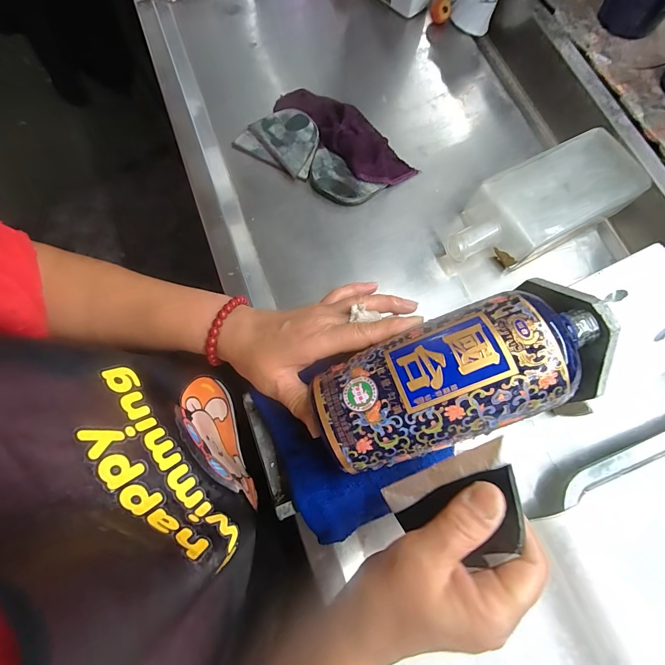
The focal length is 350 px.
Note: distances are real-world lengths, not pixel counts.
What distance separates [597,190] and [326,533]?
1.373ft

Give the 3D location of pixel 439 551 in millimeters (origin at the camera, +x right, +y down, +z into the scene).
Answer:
(56, 116, 182)

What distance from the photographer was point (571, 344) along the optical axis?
233mm

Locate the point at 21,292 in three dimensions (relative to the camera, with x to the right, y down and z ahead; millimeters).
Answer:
(-220, -28, 250)

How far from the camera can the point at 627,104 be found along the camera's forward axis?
0.415 m

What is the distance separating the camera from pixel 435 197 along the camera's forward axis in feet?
1.349

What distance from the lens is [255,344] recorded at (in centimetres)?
26.3

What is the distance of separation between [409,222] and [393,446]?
27.0 cm

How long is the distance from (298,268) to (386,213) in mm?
120

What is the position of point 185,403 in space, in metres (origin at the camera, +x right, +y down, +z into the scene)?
(-0.118, 0.058, 0.282)

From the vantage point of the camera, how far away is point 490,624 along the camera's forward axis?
0.551 ft

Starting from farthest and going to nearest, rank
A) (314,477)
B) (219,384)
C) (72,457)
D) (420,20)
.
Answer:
(420,20) > (219,384) > (314,477) > (72,457)

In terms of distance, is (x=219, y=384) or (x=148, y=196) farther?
(x=148, y=196)

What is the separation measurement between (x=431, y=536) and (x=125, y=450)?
0.583ft

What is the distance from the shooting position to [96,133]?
3.810ft

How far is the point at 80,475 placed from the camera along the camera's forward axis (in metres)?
0.174

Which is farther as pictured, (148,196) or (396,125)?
(148,196)

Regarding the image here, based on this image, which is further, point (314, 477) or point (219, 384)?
point (219, 384)

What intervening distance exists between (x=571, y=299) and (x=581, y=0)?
51.4cm

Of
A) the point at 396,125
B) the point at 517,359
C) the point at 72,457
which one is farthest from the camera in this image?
the point at 396,125

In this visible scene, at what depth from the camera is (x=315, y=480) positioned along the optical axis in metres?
0.266

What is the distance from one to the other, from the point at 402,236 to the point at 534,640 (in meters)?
0.380

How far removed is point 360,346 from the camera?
0.254 m
